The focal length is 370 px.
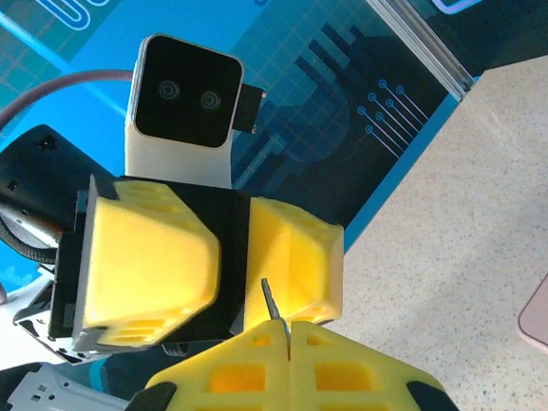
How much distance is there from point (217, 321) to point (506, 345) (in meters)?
0.346

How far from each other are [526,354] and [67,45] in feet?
2.564

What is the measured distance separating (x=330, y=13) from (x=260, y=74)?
7.41 inches

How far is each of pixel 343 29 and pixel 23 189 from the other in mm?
701

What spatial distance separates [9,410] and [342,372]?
459 mm

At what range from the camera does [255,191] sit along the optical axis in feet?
2.469

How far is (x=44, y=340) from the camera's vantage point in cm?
26.6

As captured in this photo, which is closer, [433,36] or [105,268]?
[105,268]

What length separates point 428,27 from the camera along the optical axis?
0.745m

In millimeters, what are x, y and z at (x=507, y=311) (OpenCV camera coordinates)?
(249, 114, 387)

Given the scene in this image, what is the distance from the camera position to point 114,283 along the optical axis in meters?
0.094

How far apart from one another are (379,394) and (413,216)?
1.985 feet

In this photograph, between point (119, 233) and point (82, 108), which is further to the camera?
point (82, 108)

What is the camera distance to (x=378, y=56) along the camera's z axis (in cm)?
76.9

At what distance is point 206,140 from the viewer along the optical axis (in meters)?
0.171

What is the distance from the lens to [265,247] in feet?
0.435

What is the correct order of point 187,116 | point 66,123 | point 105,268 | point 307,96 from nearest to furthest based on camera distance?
point 105,268 → point 187,116 → point 66,123 → point 307,96

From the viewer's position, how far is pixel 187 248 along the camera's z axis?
0.092 metres

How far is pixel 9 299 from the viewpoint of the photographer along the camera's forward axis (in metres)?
0.316

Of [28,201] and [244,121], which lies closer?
[244,121]

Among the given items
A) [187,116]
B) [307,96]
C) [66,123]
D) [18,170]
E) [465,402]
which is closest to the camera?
[187,116]

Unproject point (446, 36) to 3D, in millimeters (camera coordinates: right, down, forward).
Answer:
(352, -345, 739)

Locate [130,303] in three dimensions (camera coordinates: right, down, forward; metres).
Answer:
(-0.035, 0.024, 0.093)
